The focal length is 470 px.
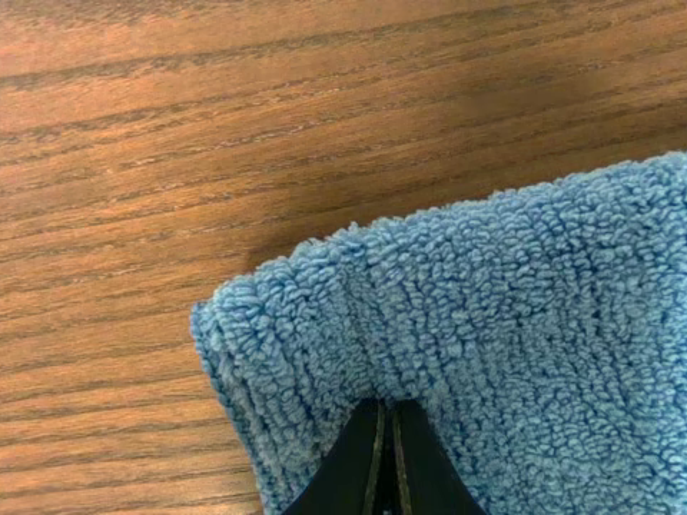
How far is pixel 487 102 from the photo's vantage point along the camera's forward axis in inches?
3.86

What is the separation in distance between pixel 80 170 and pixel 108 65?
2.6 centimetres

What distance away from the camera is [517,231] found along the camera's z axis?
0.282ft

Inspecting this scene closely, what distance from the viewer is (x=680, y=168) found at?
0.266 feet

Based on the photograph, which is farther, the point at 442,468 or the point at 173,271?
the point at 173,271

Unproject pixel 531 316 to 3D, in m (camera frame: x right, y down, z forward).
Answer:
(0.037, 0.012, 0.087)

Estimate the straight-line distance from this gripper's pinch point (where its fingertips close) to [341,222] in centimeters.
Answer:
4.3

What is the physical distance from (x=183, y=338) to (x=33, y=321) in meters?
0.038

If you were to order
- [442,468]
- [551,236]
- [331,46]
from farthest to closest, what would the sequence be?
[331,46] → [551,236] → [442,468]

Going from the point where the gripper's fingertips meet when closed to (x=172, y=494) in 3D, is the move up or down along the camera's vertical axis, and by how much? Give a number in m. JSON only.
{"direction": "down", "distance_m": 0.019}

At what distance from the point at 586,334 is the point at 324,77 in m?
0.078

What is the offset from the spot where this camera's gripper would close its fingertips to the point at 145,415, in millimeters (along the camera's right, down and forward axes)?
(-53, 2, 15)

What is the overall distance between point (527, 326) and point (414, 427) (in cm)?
3.0

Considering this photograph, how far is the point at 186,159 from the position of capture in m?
0.111

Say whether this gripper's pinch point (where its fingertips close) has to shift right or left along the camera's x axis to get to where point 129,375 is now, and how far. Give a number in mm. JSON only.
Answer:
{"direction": "left", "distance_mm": 57}

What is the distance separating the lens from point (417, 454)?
0.068 meters

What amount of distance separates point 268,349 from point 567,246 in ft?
0.199

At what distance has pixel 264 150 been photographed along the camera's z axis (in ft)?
0.353

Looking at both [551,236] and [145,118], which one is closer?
[551,236]

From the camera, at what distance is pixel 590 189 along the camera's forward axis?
8.5cm

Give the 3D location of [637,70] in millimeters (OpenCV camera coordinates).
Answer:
(62, -39, 92)

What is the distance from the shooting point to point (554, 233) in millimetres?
85

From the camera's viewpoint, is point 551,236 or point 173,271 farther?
point 173,271

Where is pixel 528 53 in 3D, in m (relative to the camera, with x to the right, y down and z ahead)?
(0.040, -0.044, 0.097)

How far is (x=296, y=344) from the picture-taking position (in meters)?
0.091

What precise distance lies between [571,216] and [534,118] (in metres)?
0.025

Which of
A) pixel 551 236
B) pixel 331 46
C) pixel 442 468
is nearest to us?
pixel 442 468
